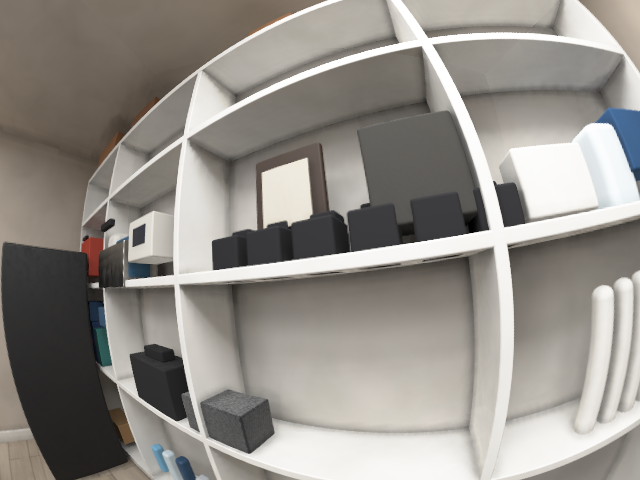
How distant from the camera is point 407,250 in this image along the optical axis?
425 mm

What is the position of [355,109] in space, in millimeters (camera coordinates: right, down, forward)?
(118, -434, 728)

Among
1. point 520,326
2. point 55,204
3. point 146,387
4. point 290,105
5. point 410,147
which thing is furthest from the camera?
point 55,204

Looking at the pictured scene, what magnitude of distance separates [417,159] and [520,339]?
582 mm

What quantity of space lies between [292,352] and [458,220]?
64.9 cm

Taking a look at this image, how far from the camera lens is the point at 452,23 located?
2.046ft

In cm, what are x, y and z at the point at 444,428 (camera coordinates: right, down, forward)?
(38.5, 58.3, 52.8)

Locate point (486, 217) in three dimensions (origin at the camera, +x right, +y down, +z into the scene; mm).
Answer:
(309, -42, 379)

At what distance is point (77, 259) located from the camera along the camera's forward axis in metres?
1.039

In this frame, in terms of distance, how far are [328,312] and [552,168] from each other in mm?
717

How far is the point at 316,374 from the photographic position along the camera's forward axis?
0.717m

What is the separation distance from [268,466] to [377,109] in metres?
1.168

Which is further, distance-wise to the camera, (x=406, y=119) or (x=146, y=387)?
(x=146, y=387)

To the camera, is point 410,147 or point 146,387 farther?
point 146,387

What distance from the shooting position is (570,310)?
42.6cm

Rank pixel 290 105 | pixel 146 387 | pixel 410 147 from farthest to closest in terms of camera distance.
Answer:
pixel 146 387
pixel 290 105
pixel 410 147

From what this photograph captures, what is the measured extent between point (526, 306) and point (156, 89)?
222.7 cm

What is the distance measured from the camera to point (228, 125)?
0.732m

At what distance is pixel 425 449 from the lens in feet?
1.522

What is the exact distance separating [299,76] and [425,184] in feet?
1.514

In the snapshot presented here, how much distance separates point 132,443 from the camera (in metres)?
1.044

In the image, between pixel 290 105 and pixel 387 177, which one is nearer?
pixel 387 177

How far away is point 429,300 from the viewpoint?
61.7cm
